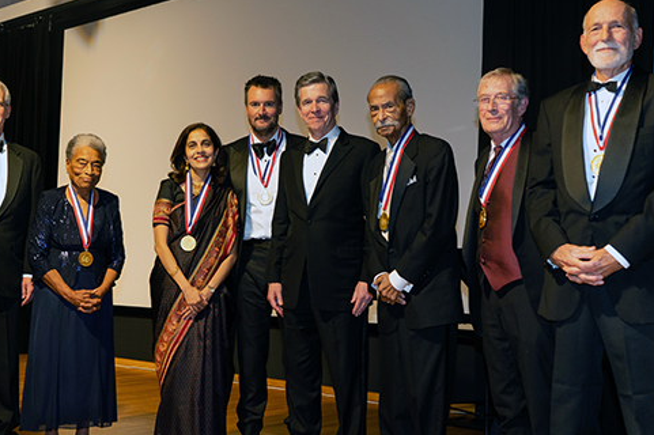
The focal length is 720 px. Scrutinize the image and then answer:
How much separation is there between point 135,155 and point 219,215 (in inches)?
172

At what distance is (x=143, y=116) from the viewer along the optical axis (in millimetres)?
7317

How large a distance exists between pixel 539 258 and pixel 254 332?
4.73 ft

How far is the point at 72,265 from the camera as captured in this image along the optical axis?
129 inches

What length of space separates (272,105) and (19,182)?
1.29m

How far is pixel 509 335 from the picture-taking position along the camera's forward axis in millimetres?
2688

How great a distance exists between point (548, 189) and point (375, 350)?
3.23 metres

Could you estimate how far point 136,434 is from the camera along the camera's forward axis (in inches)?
162

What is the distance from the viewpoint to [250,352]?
347 cm

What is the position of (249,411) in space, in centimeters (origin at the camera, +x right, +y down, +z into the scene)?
(-38, 94, 347)

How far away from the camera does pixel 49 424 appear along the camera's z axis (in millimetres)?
3193

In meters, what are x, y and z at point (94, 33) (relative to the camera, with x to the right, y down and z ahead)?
(-2.52, -2.00, 7.81)

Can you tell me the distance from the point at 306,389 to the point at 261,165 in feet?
3.62

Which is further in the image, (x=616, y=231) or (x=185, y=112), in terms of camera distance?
(x=185, y=112)

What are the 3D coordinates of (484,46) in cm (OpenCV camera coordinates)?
(106, -115, 489)

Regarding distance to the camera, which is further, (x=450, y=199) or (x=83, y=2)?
(x=83, y=2)

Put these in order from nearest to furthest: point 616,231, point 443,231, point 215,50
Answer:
point 616,231 → point 443,231 → point 215,50

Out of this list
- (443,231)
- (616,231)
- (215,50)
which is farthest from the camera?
(215,50)

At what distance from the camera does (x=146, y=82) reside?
732cm

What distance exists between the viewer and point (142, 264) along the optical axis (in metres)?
7.20

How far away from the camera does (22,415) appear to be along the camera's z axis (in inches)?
125

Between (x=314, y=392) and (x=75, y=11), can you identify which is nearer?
(x=314, y=392)

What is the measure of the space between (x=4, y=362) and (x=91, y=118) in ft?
15.9
